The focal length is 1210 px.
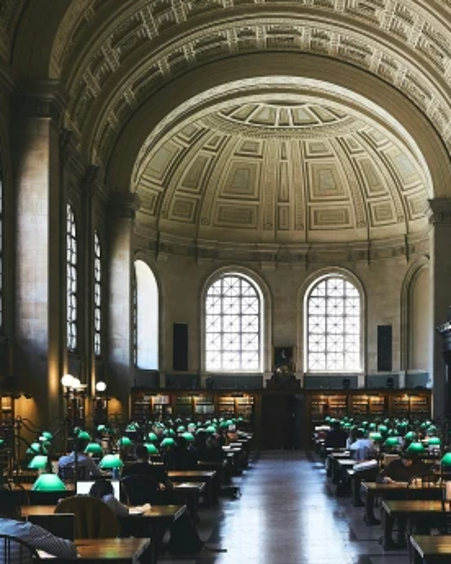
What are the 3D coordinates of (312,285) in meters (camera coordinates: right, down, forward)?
(3.60, 0.13, 49.69)

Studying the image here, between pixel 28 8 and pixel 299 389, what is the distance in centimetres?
2320

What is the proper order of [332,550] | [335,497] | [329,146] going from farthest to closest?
1. [329,146]
2. [335,497]
3. [332,550]

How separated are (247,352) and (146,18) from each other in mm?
19087

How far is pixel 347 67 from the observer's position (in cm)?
3901

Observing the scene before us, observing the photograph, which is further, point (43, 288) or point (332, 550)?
point (43, 288)

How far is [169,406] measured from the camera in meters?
45.6

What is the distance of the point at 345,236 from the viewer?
161ft

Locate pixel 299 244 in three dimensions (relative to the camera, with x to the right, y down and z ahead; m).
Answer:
(3.06, -1.54, 49.51)

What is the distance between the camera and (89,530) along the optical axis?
11771 mm

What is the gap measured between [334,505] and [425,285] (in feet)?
83.5

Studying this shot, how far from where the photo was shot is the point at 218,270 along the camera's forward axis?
162ft

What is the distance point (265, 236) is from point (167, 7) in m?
16.9

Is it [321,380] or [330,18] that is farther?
[321,380]

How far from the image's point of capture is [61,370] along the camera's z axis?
28.6m

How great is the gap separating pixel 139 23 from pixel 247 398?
59.1 feet

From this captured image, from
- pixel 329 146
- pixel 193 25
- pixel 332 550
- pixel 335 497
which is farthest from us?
pixel 329 146

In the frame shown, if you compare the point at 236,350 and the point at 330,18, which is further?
the point at 236,350

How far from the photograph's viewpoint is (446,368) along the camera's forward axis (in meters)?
39.2

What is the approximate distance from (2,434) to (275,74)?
19.0 m

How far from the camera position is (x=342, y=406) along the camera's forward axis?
4675 cm

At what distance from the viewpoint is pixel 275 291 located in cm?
4943

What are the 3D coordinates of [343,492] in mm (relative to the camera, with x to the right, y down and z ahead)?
(2499, 4437, 25505)
